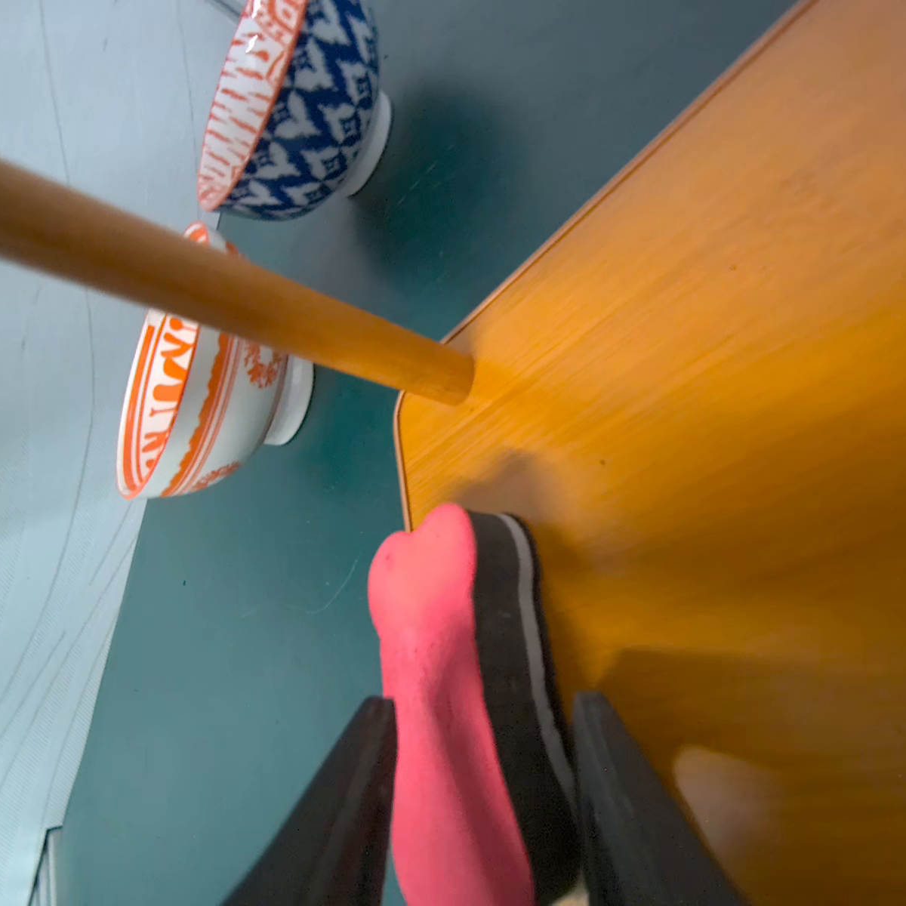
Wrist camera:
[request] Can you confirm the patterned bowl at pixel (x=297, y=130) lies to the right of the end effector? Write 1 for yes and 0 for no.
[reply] 0
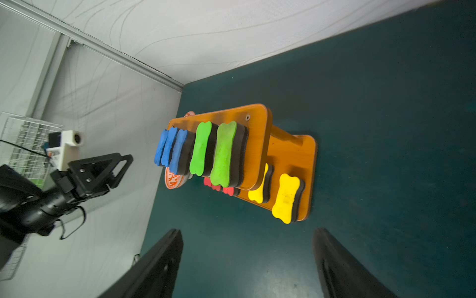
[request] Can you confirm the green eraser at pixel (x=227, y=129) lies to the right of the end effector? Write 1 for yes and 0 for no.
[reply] 0
